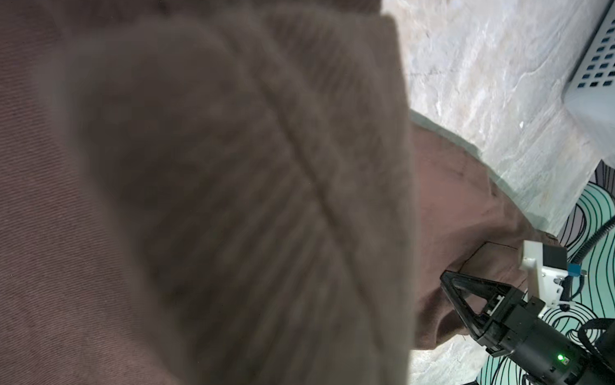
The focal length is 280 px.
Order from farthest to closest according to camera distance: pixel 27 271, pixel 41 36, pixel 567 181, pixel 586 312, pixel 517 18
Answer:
pixel 586 312, pixel 567 181, pixel 517 18, pixel 27 271, pixel 41 36

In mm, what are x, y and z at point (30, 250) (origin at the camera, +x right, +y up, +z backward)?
(-153, -31, -160)

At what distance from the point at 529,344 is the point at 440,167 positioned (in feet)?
0.67

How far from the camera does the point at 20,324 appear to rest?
6.66 inches

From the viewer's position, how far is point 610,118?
12.36 inches

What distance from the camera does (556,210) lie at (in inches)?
19.13

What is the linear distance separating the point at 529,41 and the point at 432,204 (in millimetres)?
200

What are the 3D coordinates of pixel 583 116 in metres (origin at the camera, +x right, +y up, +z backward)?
(0.366, 0.093, -0.353)

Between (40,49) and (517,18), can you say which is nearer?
(40,49)

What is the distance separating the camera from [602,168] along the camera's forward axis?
550mm

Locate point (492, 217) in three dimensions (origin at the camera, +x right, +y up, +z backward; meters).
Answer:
(0.240, -0.031, -0.343)

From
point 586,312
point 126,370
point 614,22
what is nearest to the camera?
point 126,370

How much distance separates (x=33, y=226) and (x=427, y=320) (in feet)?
1.30

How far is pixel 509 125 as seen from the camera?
338 millimetres

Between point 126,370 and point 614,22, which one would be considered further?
point 614,22

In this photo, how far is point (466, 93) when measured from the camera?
0.29 meters

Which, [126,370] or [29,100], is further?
[126,370]

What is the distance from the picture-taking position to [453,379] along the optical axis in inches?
20.64

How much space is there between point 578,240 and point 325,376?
0.75 m

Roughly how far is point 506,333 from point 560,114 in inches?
11.94

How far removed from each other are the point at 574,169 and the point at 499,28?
34.5 centimetres

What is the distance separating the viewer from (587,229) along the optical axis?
546 millimetres

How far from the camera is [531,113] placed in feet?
1.16
